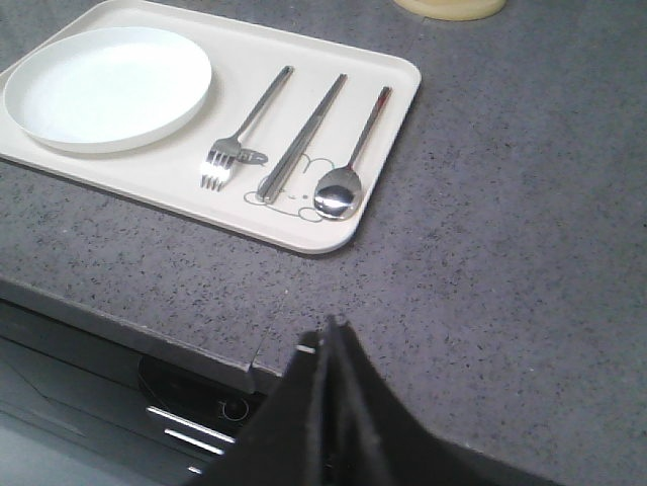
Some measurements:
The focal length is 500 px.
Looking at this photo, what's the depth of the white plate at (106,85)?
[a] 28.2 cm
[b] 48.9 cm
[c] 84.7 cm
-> b
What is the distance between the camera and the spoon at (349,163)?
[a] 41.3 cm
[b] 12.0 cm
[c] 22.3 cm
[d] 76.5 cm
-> a
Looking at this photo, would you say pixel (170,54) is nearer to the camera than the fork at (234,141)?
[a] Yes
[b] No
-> b
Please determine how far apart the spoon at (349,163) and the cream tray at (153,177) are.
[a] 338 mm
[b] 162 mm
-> b
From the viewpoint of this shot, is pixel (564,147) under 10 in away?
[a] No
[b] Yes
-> a
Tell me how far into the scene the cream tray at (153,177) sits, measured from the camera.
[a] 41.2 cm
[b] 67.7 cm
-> a
